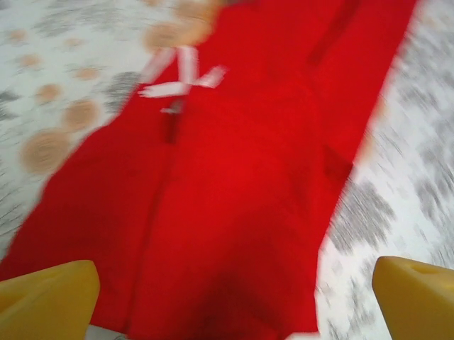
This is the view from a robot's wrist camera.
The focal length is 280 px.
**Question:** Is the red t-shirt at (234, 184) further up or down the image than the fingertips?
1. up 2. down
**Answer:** 1. up

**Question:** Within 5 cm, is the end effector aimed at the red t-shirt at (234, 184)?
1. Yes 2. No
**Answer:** 1. Yes

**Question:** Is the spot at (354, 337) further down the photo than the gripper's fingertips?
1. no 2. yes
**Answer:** 2. yes

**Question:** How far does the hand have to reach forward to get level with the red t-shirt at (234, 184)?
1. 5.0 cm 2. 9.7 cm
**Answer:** 2. 9.7 cm

